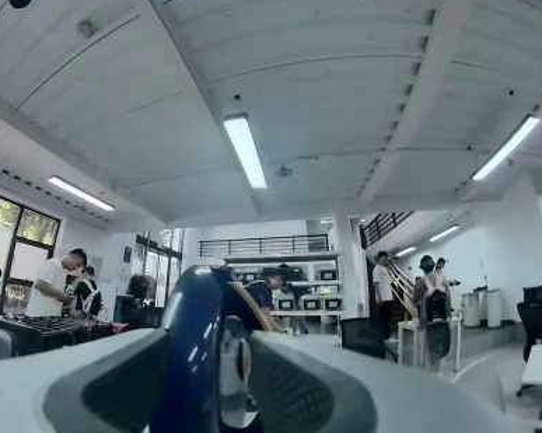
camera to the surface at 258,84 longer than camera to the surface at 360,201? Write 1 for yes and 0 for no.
0
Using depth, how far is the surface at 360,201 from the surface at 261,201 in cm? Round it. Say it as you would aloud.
one hundred seventy-seven centimetres
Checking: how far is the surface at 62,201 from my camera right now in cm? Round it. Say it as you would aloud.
two hundred ninety-four centimetres
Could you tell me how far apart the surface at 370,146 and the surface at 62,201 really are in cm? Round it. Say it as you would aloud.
five hundred thirty-eight centimetres
